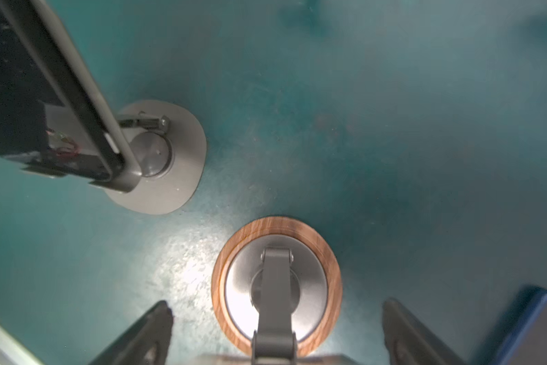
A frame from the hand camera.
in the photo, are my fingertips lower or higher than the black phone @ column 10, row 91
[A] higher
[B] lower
[B] lower
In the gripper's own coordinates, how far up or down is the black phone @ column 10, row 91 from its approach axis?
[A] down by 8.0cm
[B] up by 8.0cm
[B] up by 8.0cm
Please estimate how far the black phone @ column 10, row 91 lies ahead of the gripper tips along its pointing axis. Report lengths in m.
0.023m
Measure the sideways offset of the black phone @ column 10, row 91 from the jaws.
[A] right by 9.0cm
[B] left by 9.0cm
[B] left by 9.0cm
